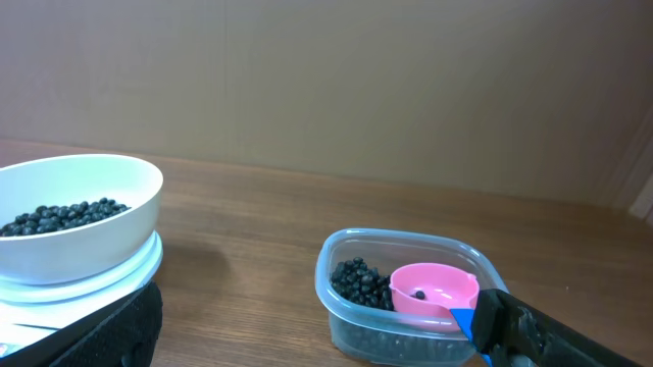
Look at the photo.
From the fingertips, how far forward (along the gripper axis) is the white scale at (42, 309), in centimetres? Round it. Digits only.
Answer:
13
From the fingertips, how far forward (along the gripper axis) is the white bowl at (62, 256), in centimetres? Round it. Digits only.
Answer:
14
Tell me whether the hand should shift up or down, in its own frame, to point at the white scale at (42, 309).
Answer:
down
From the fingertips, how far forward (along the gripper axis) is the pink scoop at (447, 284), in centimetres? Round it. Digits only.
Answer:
18
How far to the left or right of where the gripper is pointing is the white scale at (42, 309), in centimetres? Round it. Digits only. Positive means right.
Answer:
-24
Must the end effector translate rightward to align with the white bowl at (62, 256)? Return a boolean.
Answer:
False
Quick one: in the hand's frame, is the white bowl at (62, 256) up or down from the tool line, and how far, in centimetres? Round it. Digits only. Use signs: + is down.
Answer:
+9
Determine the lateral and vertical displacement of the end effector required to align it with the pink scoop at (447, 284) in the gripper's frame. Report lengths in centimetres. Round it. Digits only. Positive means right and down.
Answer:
(+12, +15)
